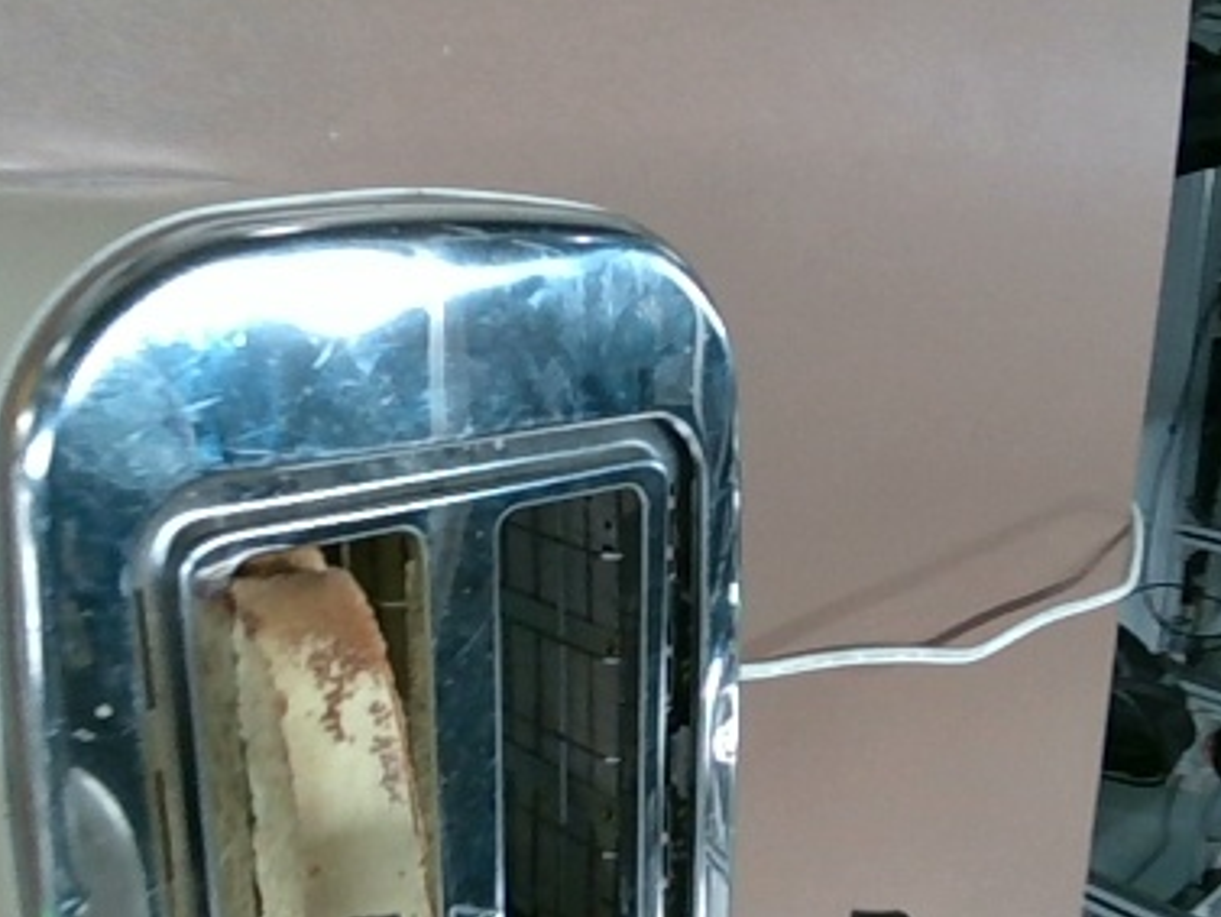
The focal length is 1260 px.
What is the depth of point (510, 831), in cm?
31.9
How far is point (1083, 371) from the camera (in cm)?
70.9
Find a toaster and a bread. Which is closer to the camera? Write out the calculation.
Toaster: at (108, 403), depth ≈ 18.4 cm
Bread: at (325, 840), depth ≈ 20.8 cm
Depths: 18.4 < 20.8
Closer to the camera: toaster
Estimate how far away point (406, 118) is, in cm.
40.1
